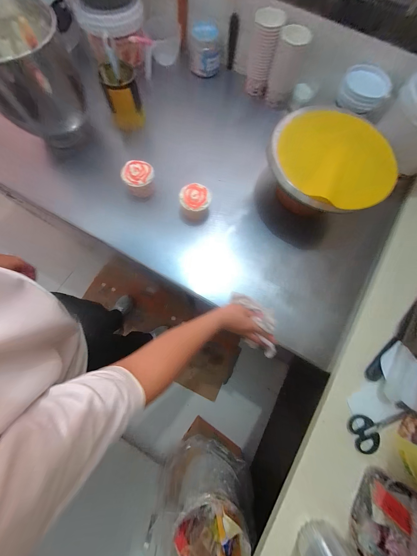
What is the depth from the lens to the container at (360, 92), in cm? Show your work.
Edges: (337, 89), (392, 89)
Actual span across the view: about 15.2 cm
Apparent span = 392 - 337 = 55 px
Focal length: about 180 px
Depth = focal length * actual span / apparent span = 180 * 15.2 / 55 = 49.7 cm
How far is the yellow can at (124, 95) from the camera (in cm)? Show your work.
Edges: (108, 61), (125, 131)
Actual span across the view: about 20.1 cm
Apparent span = sqrt((125 - 108)^2 + (131 - 61)^2) = 72 px
Depth = focal length * actual span / apparent span = 180 * 20.1 / 72 = 50.3 cm
